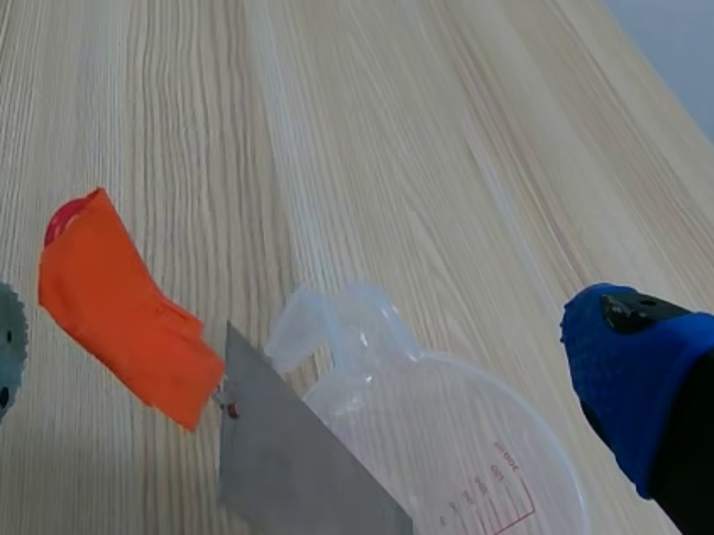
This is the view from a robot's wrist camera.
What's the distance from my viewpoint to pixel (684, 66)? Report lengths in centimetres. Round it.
Depth: 71 centimetres.
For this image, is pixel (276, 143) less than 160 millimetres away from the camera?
No
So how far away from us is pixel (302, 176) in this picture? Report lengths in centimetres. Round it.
Estimated at 38 centimetres.
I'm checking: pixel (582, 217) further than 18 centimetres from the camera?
Yes
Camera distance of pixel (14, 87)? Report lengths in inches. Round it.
About 14 inches.
